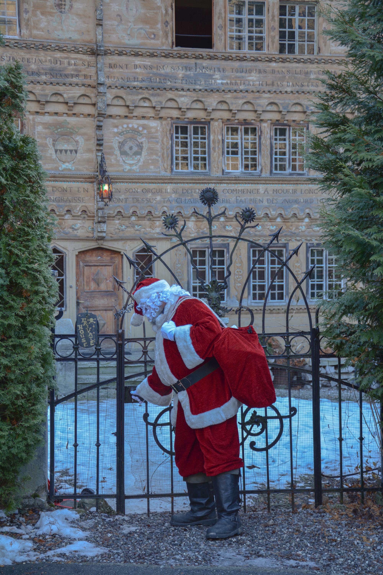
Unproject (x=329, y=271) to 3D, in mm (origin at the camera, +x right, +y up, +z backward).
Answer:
(3872, 458, -14625)

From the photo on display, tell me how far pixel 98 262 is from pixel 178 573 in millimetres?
10657

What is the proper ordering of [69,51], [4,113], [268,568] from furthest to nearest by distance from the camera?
[69,51], [4,113], [268,568]

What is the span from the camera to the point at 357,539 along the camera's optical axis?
379cm

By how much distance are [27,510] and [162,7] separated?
12.8m

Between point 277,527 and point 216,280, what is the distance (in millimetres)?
2086

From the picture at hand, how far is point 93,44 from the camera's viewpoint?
13.0 metres

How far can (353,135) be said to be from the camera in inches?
163

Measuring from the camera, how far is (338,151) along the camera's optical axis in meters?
4.59

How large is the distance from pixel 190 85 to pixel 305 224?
4734 mm

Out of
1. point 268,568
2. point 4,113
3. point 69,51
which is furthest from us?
point 69,51

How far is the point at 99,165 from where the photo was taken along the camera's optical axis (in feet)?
42.7

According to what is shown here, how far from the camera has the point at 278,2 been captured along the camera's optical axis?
14.0 m

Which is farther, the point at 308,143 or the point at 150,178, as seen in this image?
the point at 150,178

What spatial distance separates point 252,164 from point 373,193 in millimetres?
10269

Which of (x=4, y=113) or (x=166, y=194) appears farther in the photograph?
(x=166, y=194)

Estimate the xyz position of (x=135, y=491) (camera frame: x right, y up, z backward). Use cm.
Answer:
(-62, -227, -582)

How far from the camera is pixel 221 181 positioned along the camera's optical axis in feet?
45.3

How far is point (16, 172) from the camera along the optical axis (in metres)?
4.15

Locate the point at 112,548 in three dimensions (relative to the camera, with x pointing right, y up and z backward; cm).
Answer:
(-57, -188, -376)

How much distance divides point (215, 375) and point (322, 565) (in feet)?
4.71

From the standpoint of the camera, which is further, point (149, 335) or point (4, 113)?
point (149, 335)

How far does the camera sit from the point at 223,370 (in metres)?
3.75
